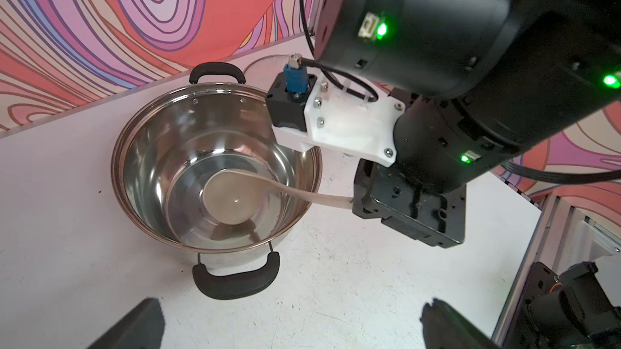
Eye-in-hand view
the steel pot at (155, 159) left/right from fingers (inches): left 8
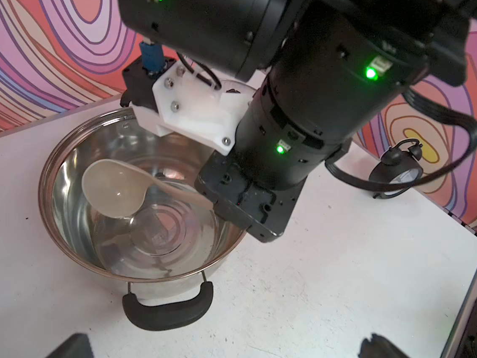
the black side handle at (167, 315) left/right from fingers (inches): left 2
